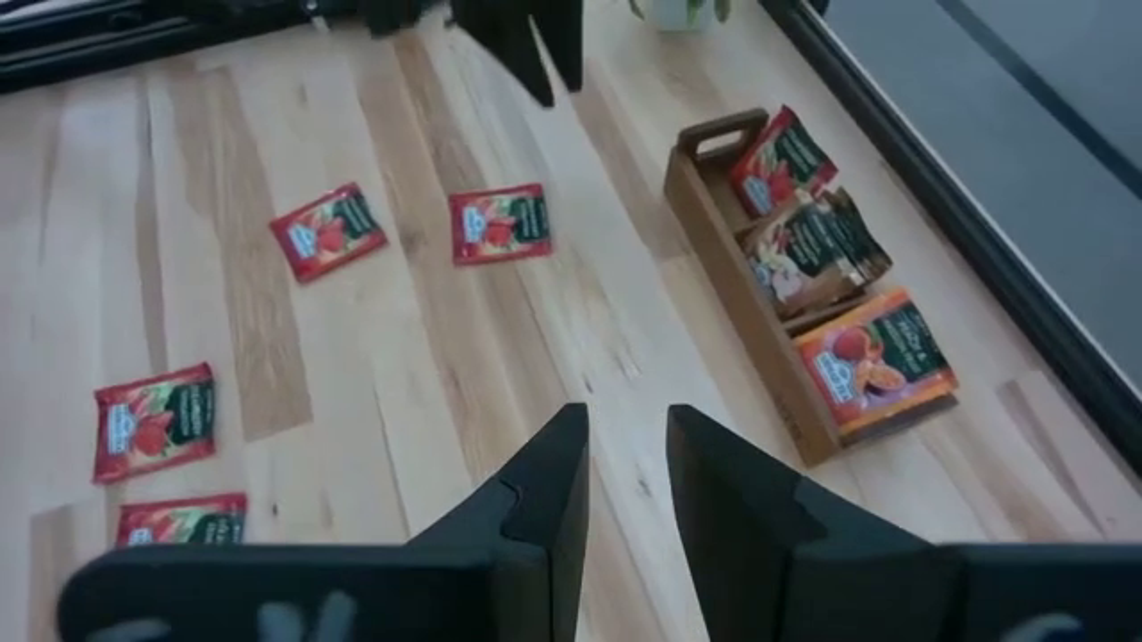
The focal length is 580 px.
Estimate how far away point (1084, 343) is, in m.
0.40
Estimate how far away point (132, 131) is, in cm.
50.0
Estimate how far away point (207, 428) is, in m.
0.38
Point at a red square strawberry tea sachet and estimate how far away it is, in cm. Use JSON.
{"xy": [502, 230], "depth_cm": 45.1}
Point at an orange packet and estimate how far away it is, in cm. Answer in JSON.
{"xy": [875, 359], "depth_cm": 34.3}
